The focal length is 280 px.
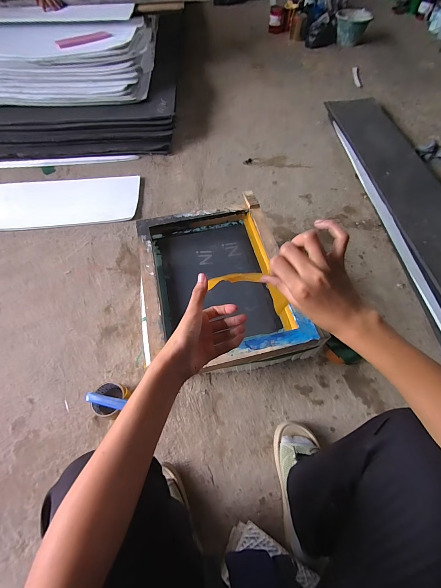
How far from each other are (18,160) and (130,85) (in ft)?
2.025

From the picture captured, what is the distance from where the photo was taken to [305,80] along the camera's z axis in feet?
5.474

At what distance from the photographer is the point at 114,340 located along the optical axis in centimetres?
79.8

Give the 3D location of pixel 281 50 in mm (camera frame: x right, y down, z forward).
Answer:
(416, -1658, 1897)

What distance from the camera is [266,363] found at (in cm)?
75.3

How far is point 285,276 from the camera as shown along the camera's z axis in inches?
11.58

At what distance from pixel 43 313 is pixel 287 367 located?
2.432 ft

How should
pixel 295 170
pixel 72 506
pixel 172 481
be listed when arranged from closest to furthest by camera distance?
pixel 72 506
pixel 172 481
pixel 295 170

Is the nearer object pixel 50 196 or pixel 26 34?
pixel 50 196

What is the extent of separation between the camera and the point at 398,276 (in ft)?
2.941

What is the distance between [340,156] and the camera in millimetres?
1242

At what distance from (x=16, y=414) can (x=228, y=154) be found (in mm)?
1248

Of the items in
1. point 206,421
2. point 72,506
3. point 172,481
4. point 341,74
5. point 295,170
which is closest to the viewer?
point 72,506

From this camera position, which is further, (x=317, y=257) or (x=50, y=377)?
(x=50, y=377)

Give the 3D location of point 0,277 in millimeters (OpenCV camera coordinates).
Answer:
(-726, -54, 918)

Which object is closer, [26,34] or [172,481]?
[172,481]

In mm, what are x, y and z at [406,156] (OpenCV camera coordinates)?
(754, -557, 1129)

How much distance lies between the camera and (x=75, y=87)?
1.301 m

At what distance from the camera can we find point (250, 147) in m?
1.322

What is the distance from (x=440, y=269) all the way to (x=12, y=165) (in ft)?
5.663

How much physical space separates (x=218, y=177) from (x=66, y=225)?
641mm

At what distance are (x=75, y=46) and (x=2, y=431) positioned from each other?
1640 mm

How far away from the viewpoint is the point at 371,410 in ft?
2.281
